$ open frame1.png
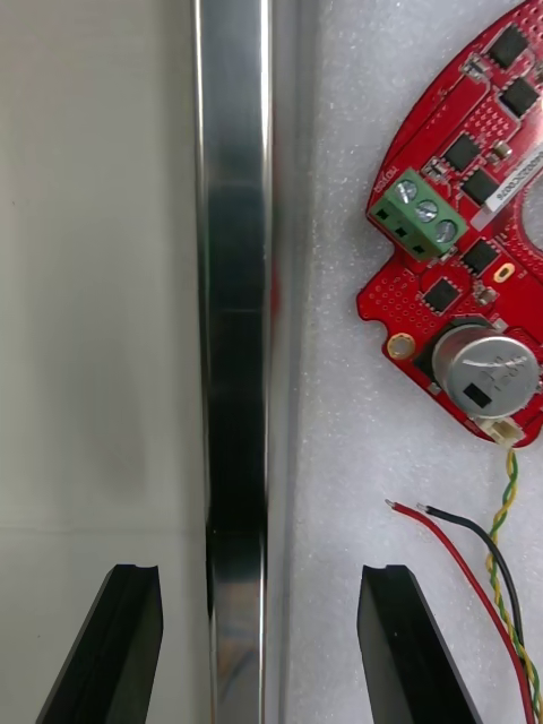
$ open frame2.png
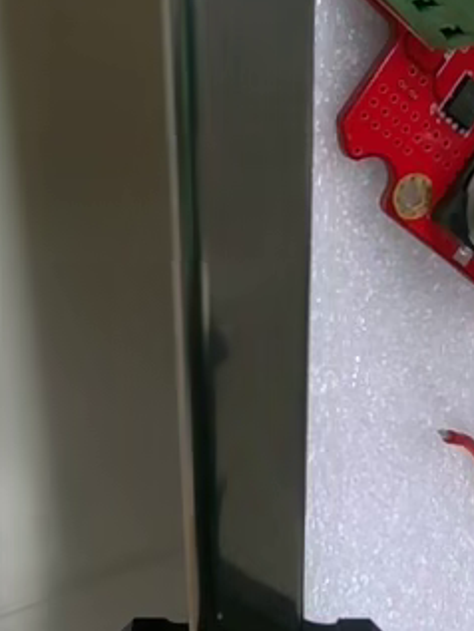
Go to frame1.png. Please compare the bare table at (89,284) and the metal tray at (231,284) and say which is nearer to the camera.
Between the bare table at (89,284) and the metal tray at (231,284), the lens is nearest to the metal tray.
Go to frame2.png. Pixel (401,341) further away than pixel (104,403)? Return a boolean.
true
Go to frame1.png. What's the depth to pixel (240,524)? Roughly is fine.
Measured from the camera, pixel (240,524) is 8cm away.
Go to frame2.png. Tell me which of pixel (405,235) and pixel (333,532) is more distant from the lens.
Of pixel (405,235) and pixel (333,532), the camera is farther from pixel (333,532).
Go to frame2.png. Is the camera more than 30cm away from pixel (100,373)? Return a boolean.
false
